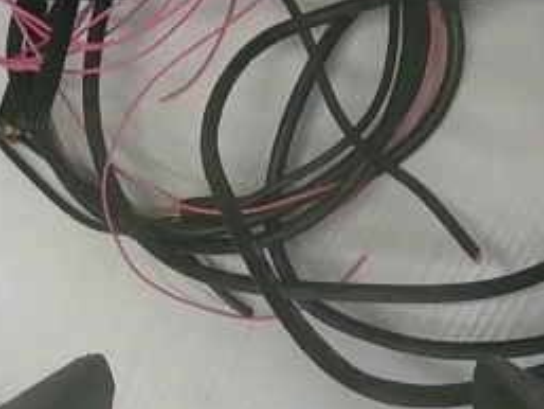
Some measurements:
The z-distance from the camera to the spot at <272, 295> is 26.0 centimeters.
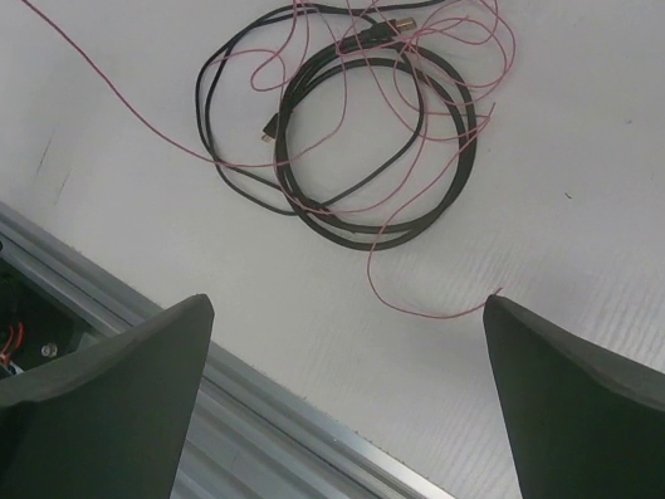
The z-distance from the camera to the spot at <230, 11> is 42.2 centimeters.
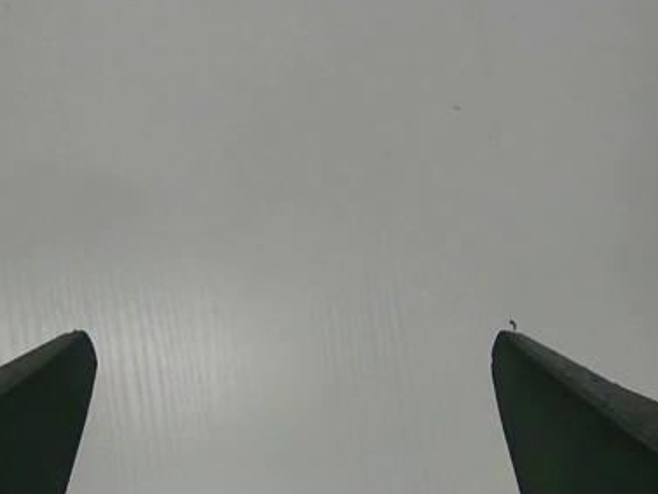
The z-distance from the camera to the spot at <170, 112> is 32.2 centimeters.
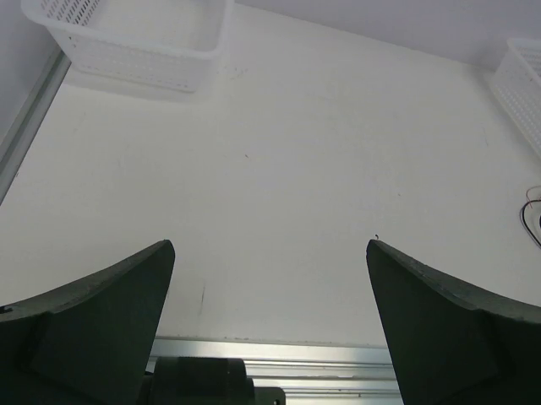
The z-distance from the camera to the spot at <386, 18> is 75.9 centimeters.
